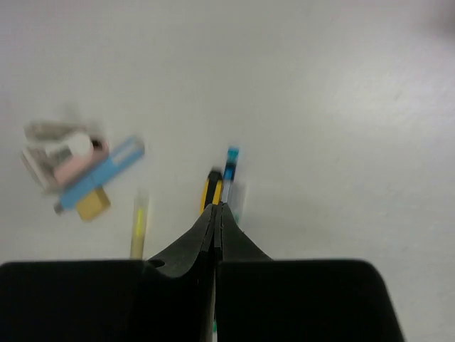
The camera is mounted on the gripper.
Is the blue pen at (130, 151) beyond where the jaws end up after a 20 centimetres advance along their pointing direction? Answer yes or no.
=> No
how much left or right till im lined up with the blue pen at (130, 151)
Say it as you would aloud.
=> Left: nine centimetres
